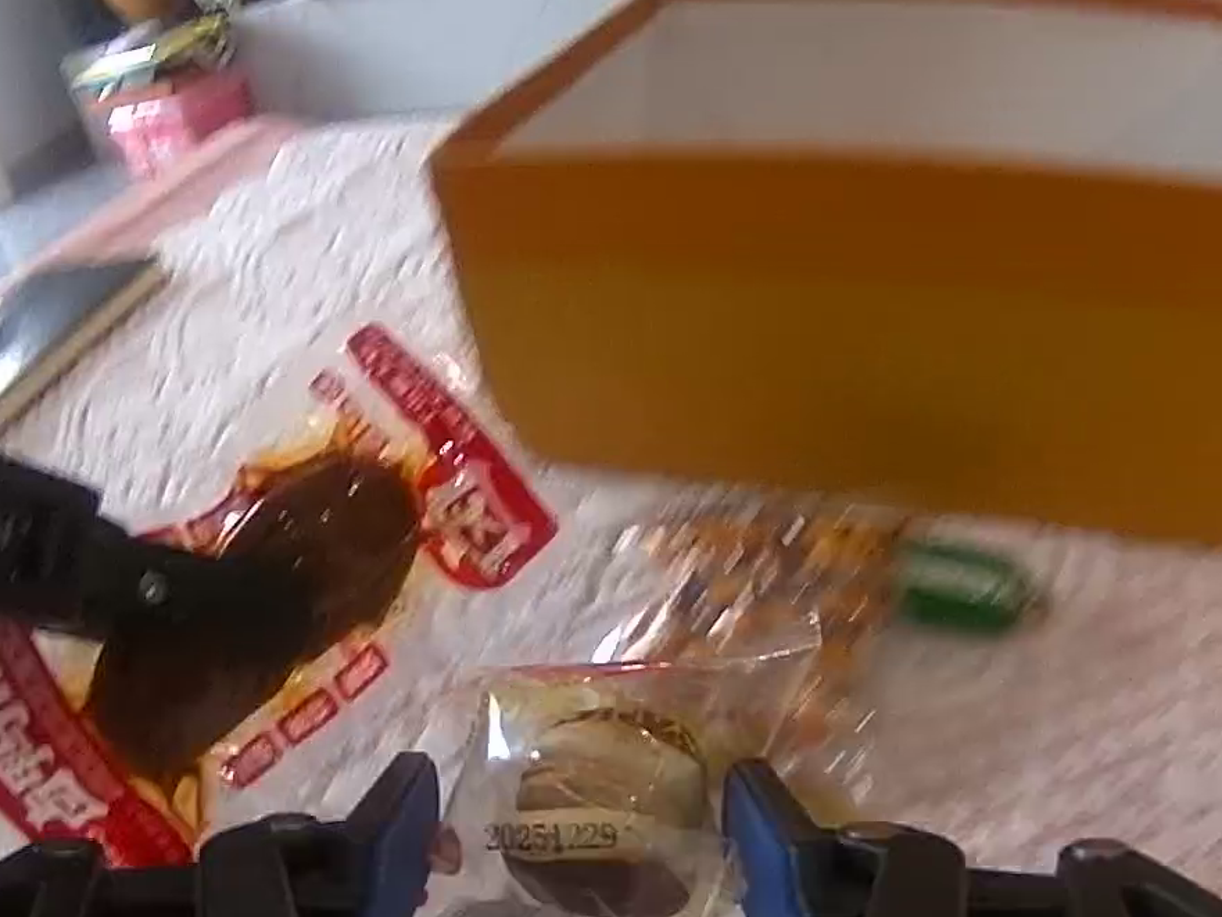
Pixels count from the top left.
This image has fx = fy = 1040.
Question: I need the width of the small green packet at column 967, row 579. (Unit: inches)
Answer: Best guess: 1.0in.

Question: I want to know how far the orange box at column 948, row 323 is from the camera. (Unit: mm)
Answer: Estimated at 261mm.

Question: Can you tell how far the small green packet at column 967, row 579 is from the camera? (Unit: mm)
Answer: The camera is 262mm from the small green packet at column 967, row 579.

